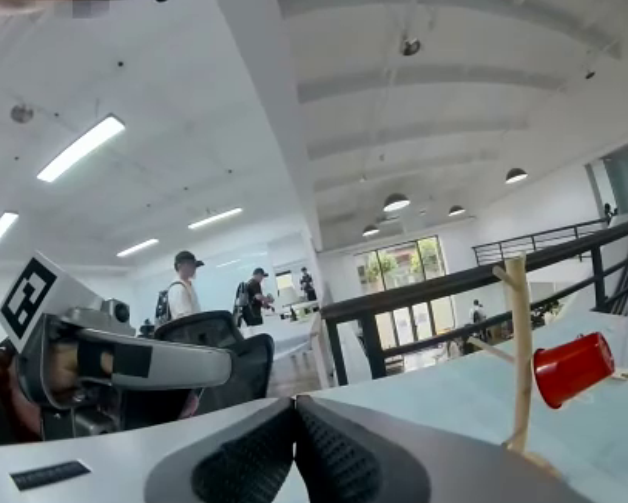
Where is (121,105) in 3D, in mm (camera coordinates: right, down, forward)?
(-2399, -1965, 2237)

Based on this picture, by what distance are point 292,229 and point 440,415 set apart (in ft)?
18.204

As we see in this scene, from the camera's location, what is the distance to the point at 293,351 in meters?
1.638

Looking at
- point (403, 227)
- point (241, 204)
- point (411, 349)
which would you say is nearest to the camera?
point (411, 349)

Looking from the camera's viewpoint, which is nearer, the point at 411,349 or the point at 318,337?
the point at 411,349

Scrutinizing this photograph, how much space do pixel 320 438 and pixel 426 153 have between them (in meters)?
6.374

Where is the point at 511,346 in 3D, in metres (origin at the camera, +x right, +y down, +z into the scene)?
(0.683, 0.300, 0.629)

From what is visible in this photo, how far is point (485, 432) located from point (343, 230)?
648.2cm

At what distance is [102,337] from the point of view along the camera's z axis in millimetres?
106

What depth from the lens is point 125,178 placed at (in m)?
3.503

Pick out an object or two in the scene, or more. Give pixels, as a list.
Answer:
- mug tree [517,349]

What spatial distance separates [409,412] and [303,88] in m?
3.945

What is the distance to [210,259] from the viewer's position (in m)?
5.715

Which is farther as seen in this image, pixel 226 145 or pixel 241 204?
pixel 241 204

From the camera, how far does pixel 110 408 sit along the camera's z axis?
0.355 ft

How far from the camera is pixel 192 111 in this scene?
292.0 centimetres

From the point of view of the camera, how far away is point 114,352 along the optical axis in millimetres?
106

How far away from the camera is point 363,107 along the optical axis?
3.750 m
